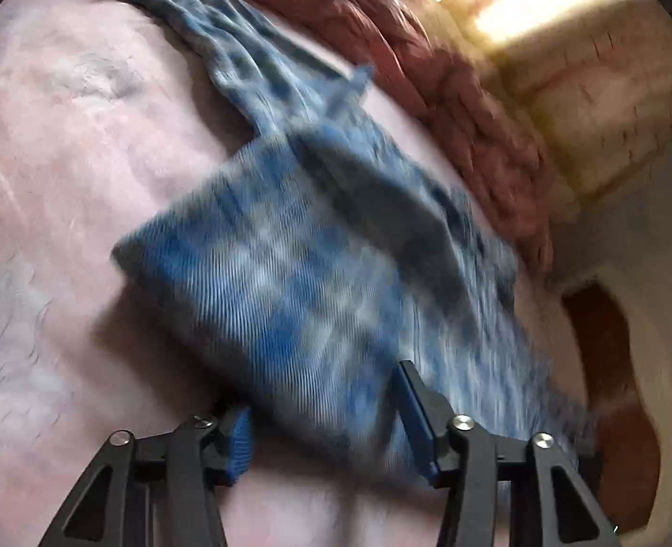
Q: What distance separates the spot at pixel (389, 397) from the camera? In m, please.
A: That's 0.113 m.
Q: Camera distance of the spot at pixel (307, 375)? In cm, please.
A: Depth: 9.3 cm.
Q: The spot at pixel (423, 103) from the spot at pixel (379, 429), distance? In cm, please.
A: 69.1 cm
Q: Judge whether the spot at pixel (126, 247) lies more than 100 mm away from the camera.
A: no
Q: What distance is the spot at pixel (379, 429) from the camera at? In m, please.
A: About 0.104 m from the camera.
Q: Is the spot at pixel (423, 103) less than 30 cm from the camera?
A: no
